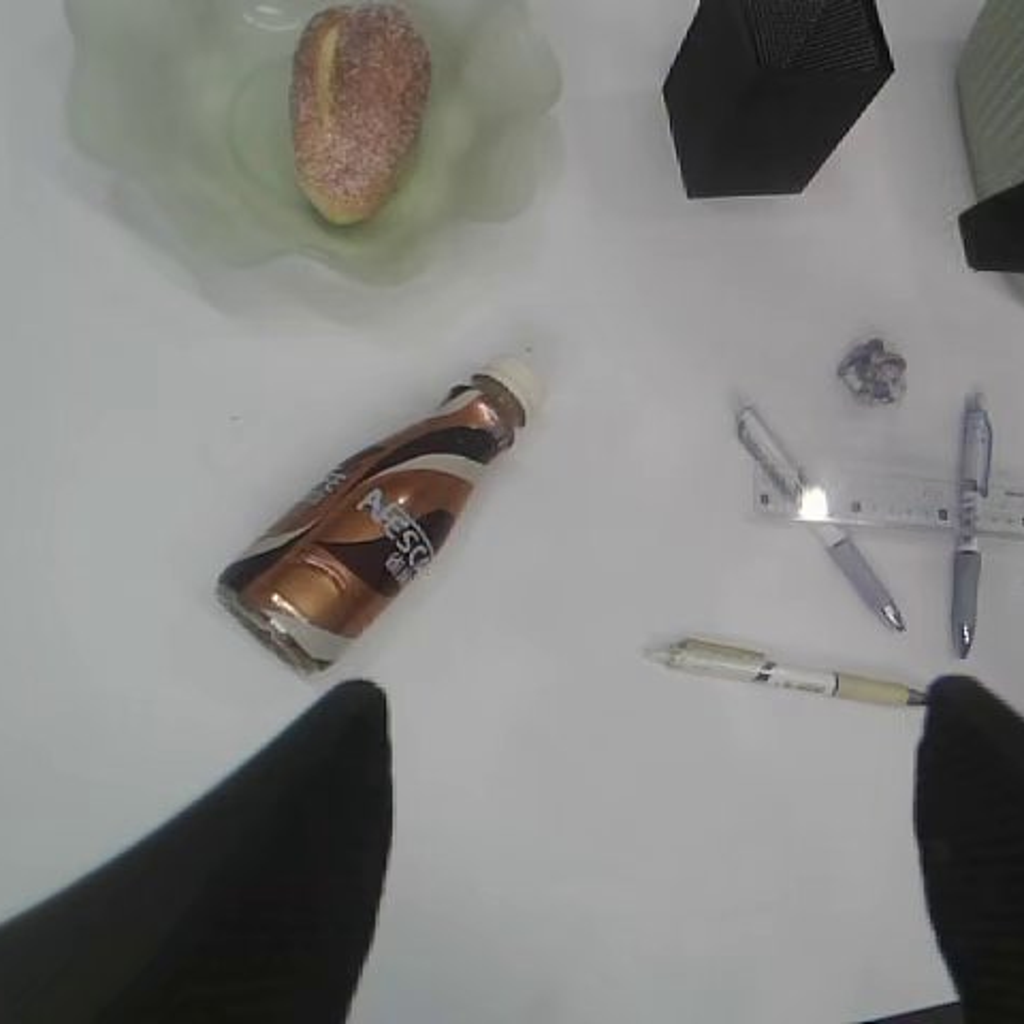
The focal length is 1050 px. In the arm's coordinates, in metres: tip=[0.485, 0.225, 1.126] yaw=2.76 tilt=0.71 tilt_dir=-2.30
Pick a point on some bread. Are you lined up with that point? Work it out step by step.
Bread: at (363, 62)
Spot straight below the gripper: (408, 782)
Error right in the image: about -0.045 m
Error up in the image: about 0.312 m
Image right, in the arm's axes = (cos(yaw), sin(yaw)) = (cos(2.76), sin(2.76)) = (-0.928, 0.372)
Image up, in the arm's axes = (-sin(yaw), cos(yaw)) = (-0.372, -0.928)
Move = error right * image right + error up * image up = -0.045 * (-0.928, 0.372) + 0.312 * (-0.372, -0.928) = (-0.074, -0.306) m
Goal = tip + move = (0.485, 0.225) + (-0.074, -0.306) = (0.411, -0.081) m
Length of the move = sqrt((-0.074)^2 + (-0.306)^2) = 0.315 m
Lined up (within 0.02 m)? 0.315 >= 0.02, so no
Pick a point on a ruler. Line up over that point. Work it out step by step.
Ruler: at (852, 500)
Spot straight below the gripper: (408, 782)
Error right in the image: about 0.216 m
Error up in the image: about 0.143 m
Image right, in the arm's axes = (cos(yaw), sin(yaw)) = (cos(2.76), sin(2.76)) = (-0.928, 0.372)
Image up, in the arm's axes = (-sin(yaw), cos(yaw)) = (-0.372, -0.928)
Move = error right * image right + error up * image up = 0.216 * (-0.928, 0.372) + 0.143 * (-0.372, -0.928) = (-0.254, -0.052) m
Goal = tip + move = (0.485, 0.225) + (-0.254, -0.052) = (0.231, 0.173) m
Length of the move = sqrt((-0.254)^2 + (-0.052)^2) = 0.259 m
Lined up to begin with (within 0.02 m)? 0.259 >= 0.02, so no
